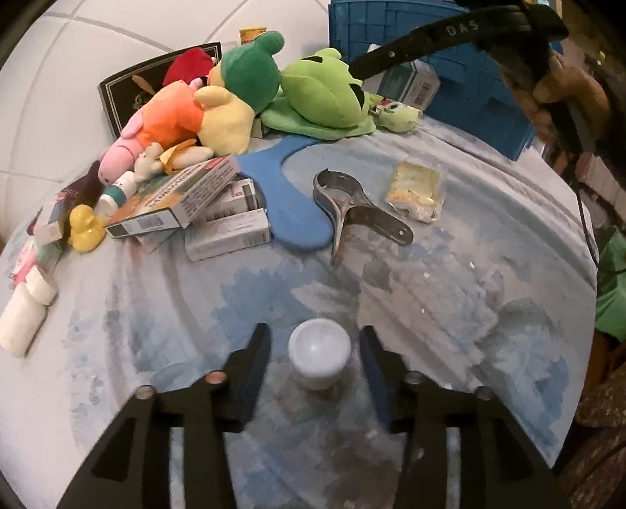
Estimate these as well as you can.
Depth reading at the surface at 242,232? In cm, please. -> ~18.9 centimeters.
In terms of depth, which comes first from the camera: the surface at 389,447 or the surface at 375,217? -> The surface at 389,447.
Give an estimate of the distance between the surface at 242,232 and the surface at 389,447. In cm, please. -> ~18.2 centimeters.
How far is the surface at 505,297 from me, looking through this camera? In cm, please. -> ~16.6 centimeters.
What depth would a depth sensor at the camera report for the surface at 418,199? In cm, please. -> ~22.1 centimeters.
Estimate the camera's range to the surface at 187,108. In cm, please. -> ~23.6 centimeters.
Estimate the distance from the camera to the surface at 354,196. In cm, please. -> ~21.6 centimeters.
